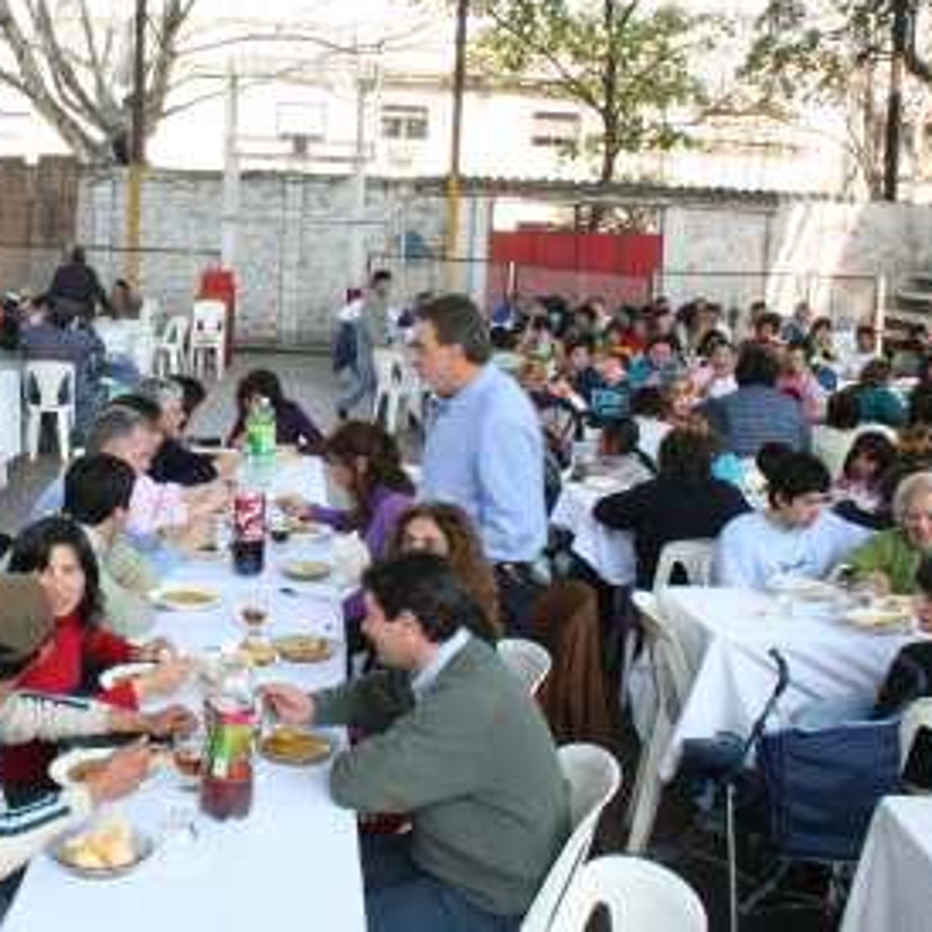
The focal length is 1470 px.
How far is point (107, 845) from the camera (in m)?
3.047
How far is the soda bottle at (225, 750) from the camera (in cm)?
329.1
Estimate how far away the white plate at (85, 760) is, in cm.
346.0
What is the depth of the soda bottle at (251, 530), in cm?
546.9
